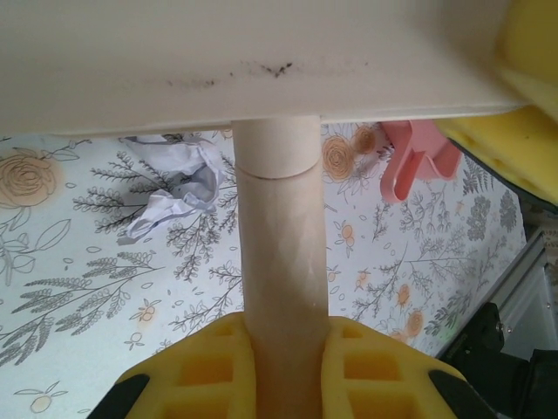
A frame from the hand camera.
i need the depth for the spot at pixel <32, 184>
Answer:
172 millimetres.
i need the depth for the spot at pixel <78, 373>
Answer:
183 millimetres.
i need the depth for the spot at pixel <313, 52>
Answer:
63 millimetres.
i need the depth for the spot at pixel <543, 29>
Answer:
45 millimetres.
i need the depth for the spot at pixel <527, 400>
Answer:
318 millimetres.
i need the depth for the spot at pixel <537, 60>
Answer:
44 millimetres.
